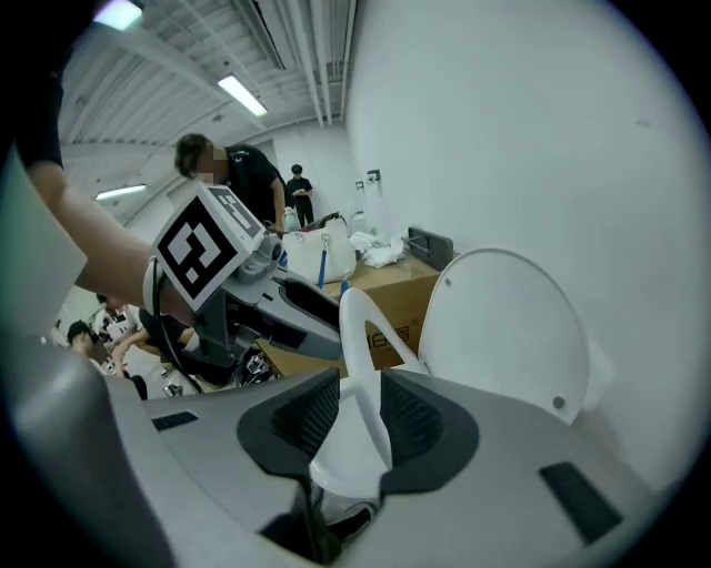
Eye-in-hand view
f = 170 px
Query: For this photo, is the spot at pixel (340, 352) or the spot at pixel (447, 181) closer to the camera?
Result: spot at pixel (340, 352)
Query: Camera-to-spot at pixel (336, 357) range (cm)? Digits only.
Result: 15.2
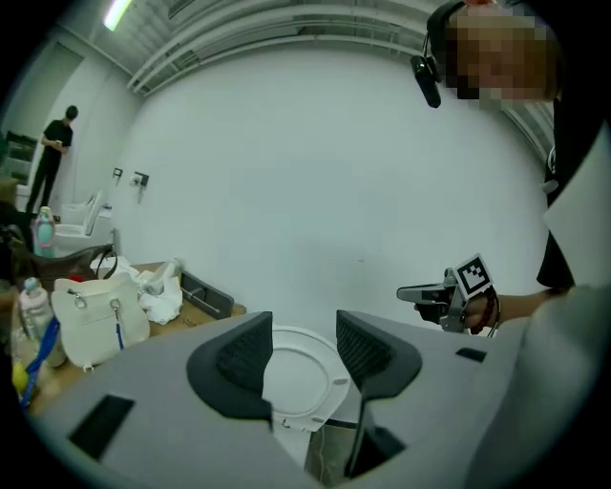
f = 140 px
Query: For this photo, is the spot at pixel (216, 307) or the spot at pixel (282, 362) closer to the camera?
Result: spot at pixel (282, 362)
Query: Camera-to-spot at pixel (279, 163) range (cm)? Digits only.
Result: 63.0
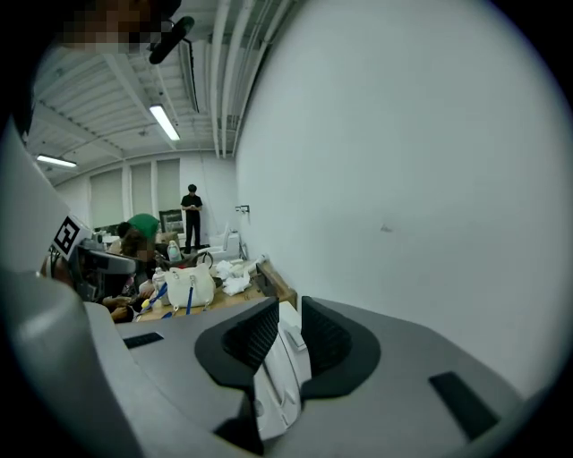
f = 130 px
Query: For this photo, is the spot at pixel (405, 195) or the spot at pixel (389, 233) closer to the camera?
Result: spot at pixel (405, 195)
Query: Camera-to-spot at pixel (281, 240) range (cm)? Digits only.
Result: 81.1
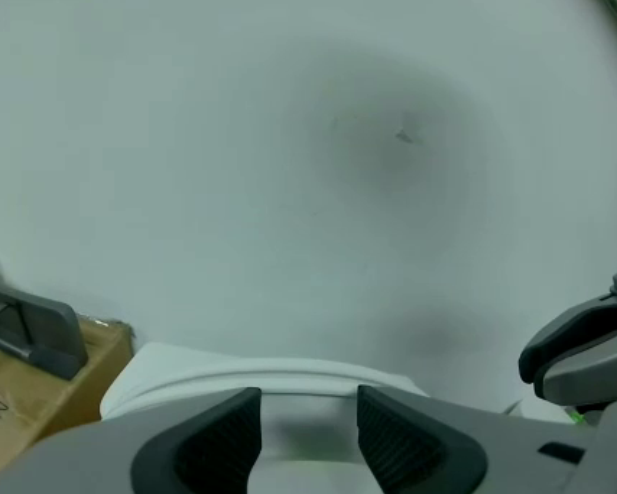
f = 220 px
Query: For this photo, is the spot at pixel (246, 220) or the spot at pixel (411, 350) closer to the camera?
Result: spot at pixel (246, 220)
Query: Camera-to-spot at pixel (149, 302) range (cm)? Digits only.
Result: 32.8
